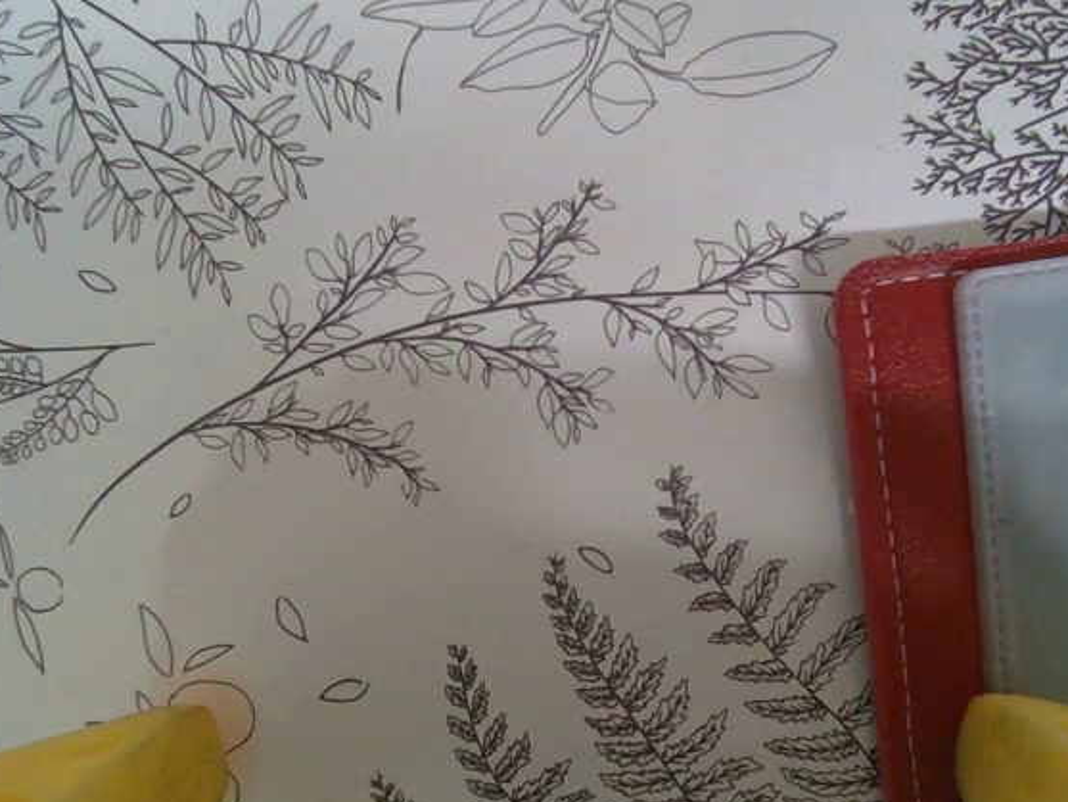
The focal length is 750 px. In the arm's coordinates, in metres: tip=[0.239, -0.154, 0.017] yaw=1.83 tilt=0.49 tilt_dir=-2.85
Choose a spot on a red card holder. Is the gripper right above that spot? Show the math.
Red card holder: pixel (896, 298)
Where the gripper would land: (590, 719)
Error right in the picture ≈ 0.038 m
Error up in the picture ≈ 0.054 m
Picture right, in the arm's axes = (cos(yaw), sin(yaw)) = (cos(1.83), sin(1.83)) = (-0.256, 0.967)
Picture up, in the arm's axes = (-sin(yaw), cos(yaw)) = (-0.967, -0.256)
Move = error right · picture right + error up · picture up = 0.038 · (-0.256, 0.967) + 0.054 · (-0.967, -0.256) = (-0.062, 0.023) m
Target = tip + move = (0.239, -0.154) + (-0.062, 0.023) = (0.177, -0.131) m
Length of the move = √((-0.062)² + 0.023²) = 0.066 m
Lined up (within 0.02 m)? 0.066 ≥ 0.02, so no
